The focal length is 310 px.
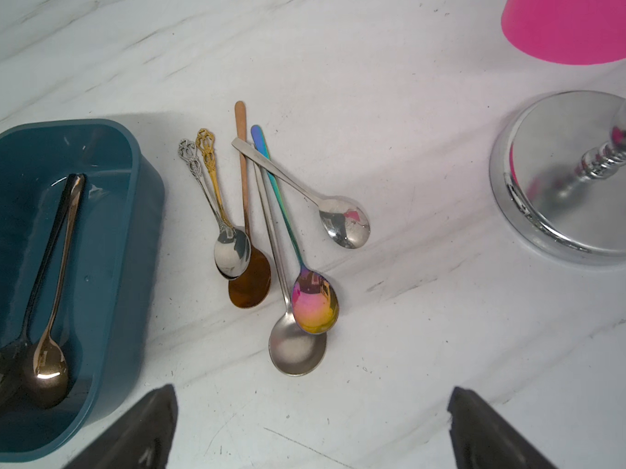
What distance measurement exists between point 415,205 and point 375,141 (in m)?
0.074

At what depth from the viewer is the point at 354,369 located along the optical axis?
25.5 centimetres

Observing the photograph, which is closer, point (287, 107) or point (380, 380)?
point (380, 380)

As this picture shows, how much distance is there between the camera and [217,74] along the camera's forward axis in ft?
1.164

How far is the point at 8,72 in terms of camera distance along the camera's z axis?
15.48 inches

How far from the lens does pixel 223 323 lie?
277mm

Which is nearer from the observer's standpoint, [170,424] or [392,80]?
[170,424]

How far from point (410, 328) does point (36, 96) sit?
49.8cm

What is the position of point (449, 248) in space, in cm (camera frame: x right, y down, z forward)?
(12.0, 1.2, 27.4)

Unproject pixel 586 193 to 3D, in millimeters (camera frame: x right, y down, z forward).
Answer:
(225, -31, 254)

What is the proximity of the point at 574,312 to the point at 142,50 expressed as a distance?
0.519 m

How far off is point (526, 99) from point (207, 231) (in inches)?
13.34

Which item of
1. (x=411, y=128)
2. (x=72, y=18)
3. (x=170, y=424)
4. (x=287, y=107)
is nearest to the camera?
(x=170, y=424)

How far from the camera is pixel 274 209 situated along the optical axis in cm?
30.1

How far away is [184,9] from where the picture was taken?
39.0 cm

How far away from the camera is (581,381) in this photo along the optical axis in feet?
0.777

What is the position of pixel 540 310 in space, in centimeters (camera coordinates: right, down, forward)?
(18.5, 5.8, 25.3)

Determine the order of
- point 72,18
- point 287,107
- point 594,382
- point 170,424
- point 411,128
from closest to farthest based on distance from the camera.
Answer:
point 170,424, point 594,382, point 411,128, point 287,107, point 72,18

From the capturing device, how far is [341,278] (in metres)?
0.277

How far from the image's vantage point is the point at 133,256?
0.822 ft

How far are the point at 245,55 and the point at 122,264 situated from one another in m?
0.259

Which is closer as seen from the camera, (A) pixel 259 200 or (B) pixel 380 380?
(B) pixel 380 380

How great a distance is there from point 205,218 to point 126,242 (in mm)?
80
